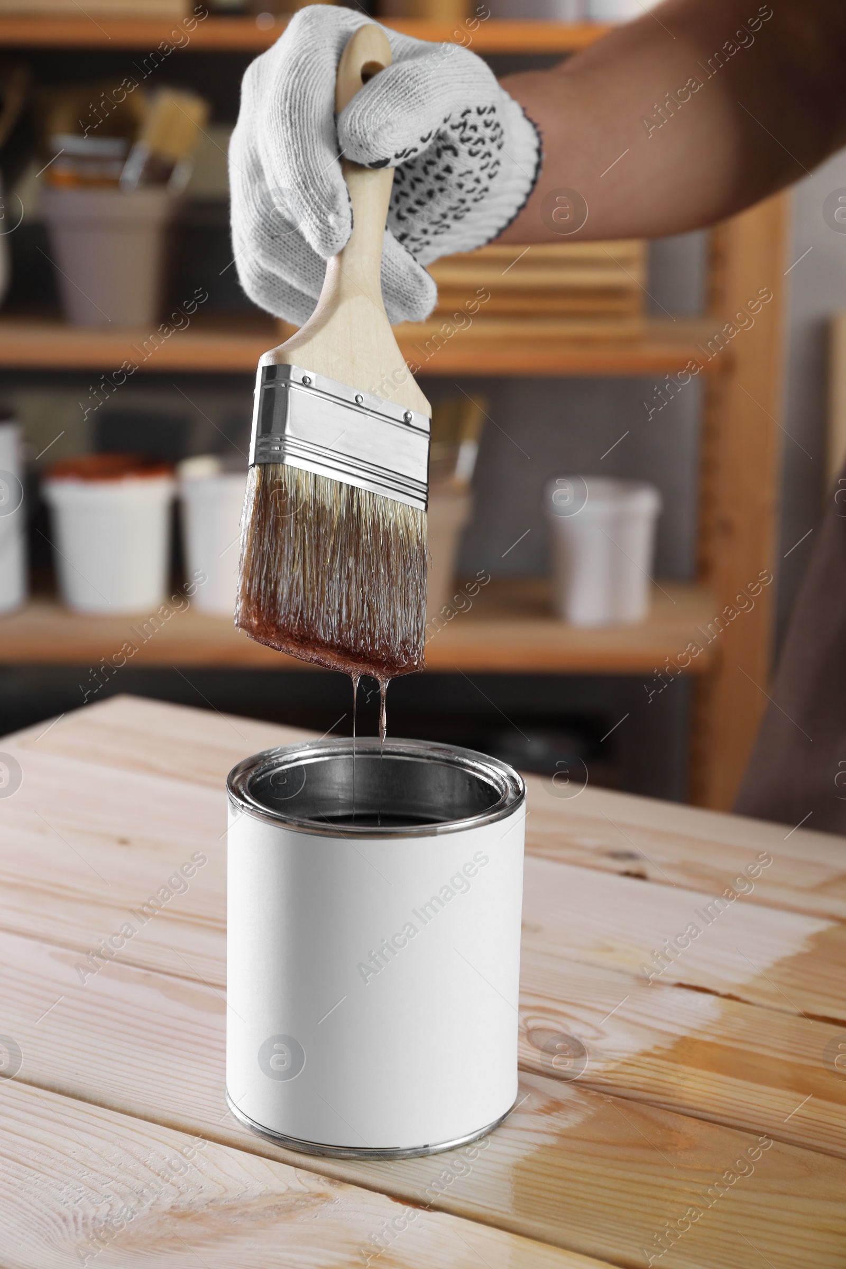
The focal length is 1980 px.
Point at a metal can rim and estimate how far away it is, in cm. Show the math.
Pixel: (368, 746)
Opposite edges: (226, 782), (525, 787)
Apparent size = sqrt((525 - 226)^2 + (787 - 782)^2) = 299 px
Actual size ≈ 10.7 cm
Depth = focal length * actual size / apparent size = 1980 * 10.7 / 299 = 70.9 cm
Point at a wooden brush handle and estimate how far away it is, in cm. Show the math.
Pixel: (355, 267)
Opposite edges: (355, 385), (363, 27)
Apparent size = sqrt((363 - 355)^2 + (385 - 27)^2) = 358 px
Actual size ≈ 12.9 cm
Depth = focal length * actual size / apparent size = 1980 * 12.9 / 358 = 71.3 cm
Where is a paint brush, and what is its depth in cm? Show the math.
Pixel: (341, 456)
Opposite edges: (331, 664), (361, 29)
Apparent size = sqrt((361 - 331)^2 + (664 - 29)^2) = 636 px
Actual size ≈ 22.6 cm
Depth = focal length * actual size / apparent size = 1980 * 22.6 / 636 = 70.4 cm
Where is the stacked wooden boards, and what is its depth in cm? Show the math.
Pixel: (539, 292)
Opposite edges: (397, 330), (646, 284)
Apparent size = sqrt((646 - 397)^2 + (330 - 284)^2) = 253 px
Actual size ≈ 21.4 cm
Depth = focal length * actual size / apparent size = 1980 * 21.4 / 253 = 167.5 cm
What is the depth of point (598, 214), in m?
1.040
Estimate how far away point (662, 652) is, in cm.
170.6
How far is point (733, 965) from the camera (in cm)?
80.3
